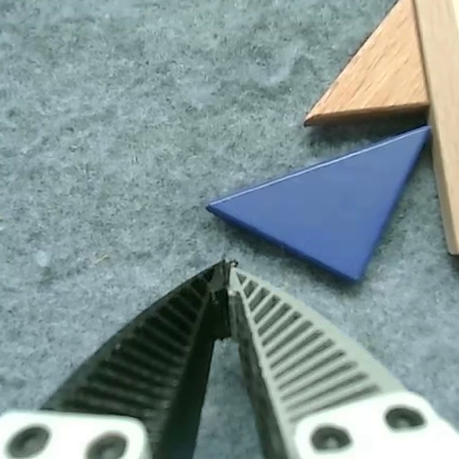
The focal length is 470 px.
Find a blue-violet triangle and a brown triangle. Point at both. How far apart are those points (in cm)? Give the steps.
Blue-violet triangle: at (334, 207), depth ≈ 13.0 cm
Brown triangle: at (381, 70), depth ≈ 13.2 cm
Gap across the image ≈ 4.0 cm
Depth gap = 13.2 - 13.0 = 0.2 cm
Distance = sqrt(gap across the image^2 + depth gap^2) = sqrt(4.0^2 + 0.2^2) = 4.0 cm
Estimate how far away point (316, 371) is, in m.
0.088
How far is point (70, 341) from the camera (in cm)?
14.2
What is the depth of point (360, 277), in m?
0.127
